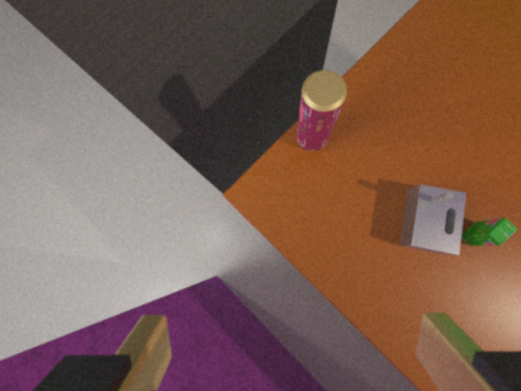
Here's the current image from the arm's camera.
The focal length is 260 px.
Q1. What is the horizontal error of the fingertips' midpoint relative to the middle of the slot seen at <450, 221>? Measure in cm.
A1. ~24 centimeters

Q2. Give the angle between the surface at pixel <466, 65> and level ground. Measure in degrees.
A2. ~0 degrees

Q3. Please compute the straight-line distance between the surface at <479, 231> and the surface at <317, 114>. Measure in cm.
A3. ~29 centimeters

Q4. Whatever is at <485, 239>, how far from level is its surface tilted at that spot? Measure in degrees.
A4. ~90 degrees

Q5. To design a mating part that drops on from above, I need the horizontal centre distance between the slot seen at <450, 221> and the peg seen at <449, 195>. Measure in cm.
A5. ~4 centimeters

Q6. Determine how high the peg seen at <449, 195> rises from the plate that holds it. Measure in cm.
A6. ~4 centimeters

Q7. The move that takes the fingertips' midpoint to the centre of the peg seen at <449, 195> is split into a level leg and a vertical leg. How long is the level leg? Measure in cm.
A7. ~24 centimeters

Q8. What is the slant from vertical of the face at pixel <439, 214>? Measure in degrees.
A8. ~90 degrees

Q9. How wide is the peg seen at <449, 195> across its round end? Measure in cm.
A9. ~1 centimeter

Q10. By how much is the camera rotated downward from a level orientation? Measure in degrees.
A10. ~77 degrees

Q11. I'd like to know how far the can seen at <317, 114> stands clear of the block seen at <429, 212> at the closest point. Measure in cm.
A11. ~15 centimeters

